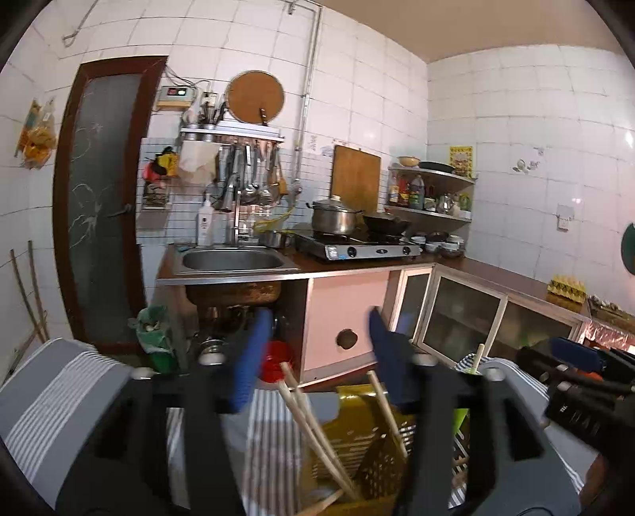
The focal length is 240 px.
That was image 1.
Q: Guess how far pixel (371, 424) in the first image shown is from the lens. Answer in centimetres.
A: 16.2 centimeters
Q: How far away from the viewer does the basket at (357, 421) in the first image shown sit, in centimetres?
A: 15.9 centimeters
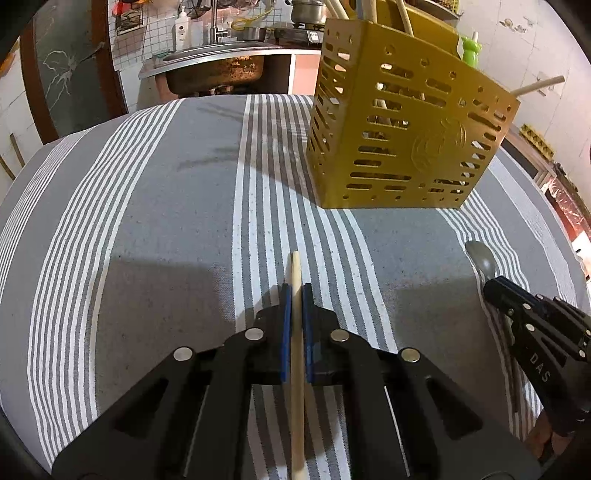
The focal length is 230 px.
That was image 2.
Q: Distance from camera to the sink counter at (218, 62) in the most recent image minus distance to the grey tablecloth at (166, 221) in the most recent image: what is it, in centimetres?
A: 53.4 centimeters
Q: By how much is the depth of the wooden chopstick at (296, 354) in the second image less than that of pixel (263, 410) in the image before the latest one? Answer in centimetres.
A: 19.1 centimeters
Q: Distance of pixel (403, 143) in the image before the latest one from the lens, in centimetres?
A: 188.7 centimeters
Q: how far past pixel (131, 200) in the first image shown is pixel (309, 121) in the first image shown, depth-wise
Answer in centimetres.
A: 40.1 centimeters
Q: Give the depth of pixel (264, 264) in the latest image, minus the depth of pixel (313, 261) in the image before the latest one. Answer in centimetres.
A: -105.5 centimeters
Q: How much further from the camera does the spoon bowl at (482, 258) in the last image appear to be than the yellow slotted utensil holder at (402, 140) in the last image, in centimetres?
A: 2.6 centimeters
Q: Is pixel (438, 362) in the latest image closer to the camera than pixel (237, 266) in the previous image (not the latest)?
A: yes
